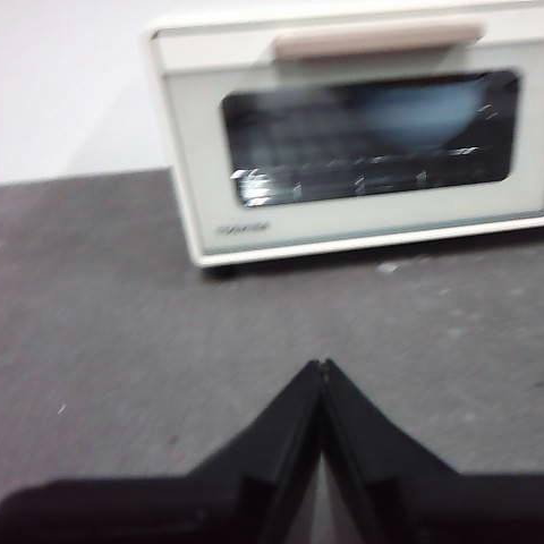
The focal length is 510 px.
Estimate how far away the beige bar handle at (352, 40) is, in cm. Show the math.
Physical size: about 13.3 cm
Edges: (274, 47), (484, 30)
Size in pixels = sqrt((484 - 274)^2 + (47 - 30)^2) = 211 px
Distance from the camera = focal length * physical size / size in pixels = 510 * 13.3 / 211 = 32.1 cm
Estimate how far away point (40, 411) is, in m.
0.310
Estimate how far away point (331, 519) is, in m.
0.234
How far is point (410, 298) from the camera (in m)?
0.392
